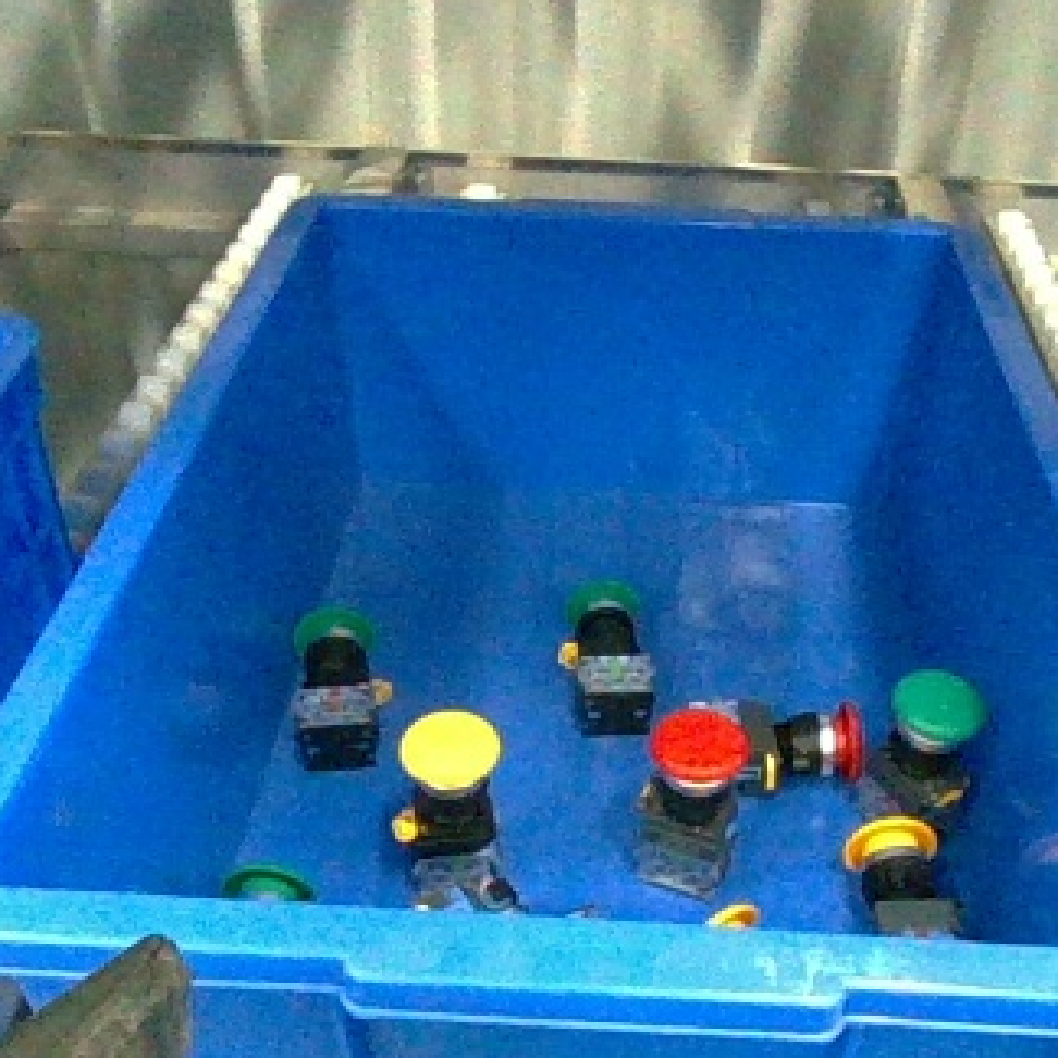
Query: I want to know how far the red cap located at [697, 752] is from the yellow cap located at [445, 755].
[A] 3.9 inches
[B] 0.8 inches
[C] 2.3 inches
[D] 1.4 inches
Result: [A]
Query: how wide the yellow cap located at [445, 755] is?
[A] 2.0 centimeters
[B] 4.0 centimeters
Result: [B]
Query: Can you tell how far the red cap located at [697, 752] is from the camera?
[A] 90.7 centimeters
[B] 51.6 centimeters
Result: [B]
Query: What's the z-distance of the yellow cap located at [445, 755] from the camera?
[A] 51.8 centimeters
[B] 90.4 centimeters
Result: [A]
